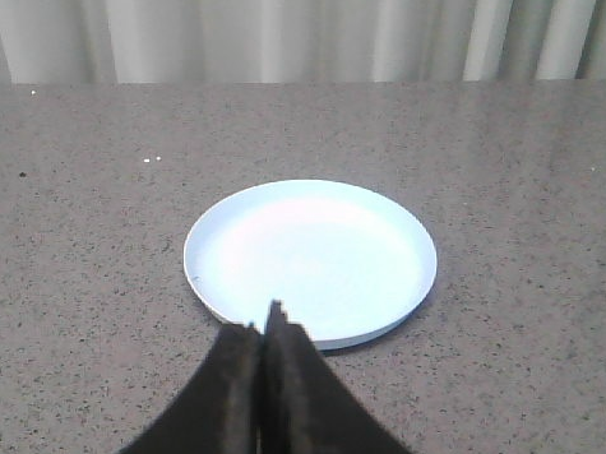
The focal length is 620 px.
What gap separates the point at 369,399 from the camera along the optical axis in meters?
0.377

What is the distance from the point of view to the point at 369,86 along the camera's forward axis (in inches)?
28.97

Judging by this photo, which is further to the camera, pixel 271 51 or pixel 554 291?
pixel 271 51

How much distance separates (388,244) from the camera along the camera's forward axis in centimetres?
49.1

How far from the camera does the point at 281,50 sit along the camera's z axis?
72.3 cm

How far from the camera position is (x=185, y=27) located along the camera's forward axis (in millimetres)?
711

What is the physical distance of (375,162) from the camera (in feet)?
1.961

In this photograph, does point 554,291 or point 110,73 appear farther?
point 110,73

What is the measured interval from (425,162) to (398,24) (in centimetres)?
20.4

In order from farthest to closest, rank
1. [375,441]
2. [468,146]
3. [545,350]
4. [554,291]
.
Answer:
1. [468,146]
2. [554,291]
3. [545,350]
4. [375,441]

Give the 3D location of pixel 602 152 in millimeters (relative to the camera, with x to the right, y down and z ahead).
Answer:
(282, -71, 614)

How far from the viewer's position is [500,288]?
18.01 inches

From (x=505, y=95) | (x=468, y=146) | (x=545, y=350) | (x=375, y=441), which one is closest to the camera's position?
(x=375, y=441)

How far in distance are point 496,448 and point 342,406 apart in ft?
0.979

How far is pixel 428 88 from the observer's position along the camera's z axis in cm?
73.0

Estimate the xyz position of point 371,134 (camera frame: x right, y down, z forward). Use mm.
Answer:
(70, -94, 640)

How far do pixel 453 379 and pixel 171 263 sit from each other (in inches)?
8.62

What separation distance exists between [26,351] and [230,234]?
0.173 metres

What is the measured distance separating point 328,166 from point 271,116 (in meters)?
0.117

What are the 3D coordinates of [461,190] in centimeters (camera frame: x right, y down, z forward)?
(13.8, -3.2, 55.9)

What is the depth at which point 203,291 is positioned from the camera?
17.04 inches

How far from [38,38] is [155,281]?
1.328 ft

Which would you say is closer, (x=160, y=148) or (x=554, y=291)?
(x=554, y=291)
